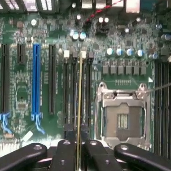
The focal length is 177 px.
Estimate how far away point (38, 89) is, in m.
0.230
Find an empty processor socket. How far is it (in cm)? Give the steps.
Pixel: (122, 115)
Edges: (101, 114), (149, 116)
Size in the image = sqrt((149 - 101)**2 + (116 - 114)**2) = 48 px
Actual size ~ 6.8 cm
Distance = focal length * actual size / size in the image = 177 * 6.8 / 48 = 25.1 cm
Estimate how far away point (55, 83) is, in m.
0.235
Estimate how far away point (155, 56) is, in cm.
23.7
